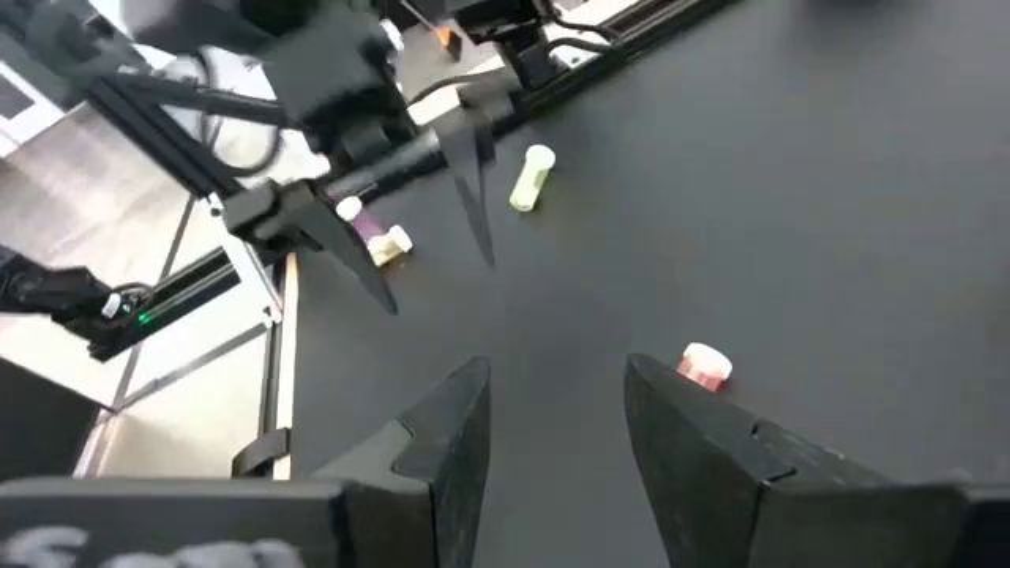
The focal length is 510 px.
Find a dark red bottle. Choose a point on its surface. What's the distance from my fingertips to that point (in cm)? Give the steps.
Where the fingertips would meet: at (556, 374), depth: about 10.9 cm
Dark red bottle: at (704, 366), depth: about 28.8 cm
Ahead = object depth - fingertip depth = 28.8 - 10.9 = 17.9 cm
Right of the fingertips: about 10.1 cm
Down from the fingertips: about 2.7 cm
Straight-line distance = sqrt(ahead^2 + right^2 + down^2) = sqrt(17.9^2 + 10.1^2 + 2.7^2) = 20.7 cm
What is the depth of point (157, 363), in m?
2.131
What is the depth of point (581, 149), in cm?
49.6
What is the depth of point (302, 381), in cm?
45.8
